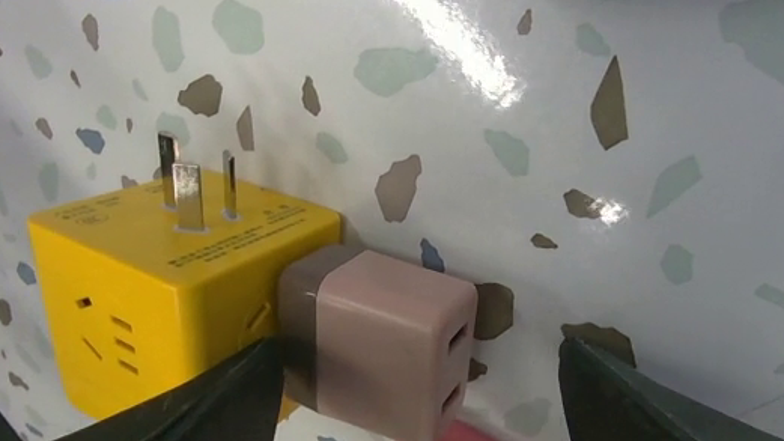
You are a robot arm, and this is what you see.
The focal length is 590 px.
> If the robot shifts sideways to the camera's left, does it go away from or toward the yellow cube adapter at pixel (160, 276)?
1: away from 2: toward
2
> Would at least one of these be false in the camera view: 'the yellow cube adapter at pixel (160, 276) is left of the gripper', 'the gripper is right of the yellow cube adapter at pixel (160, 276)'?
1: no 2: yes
1
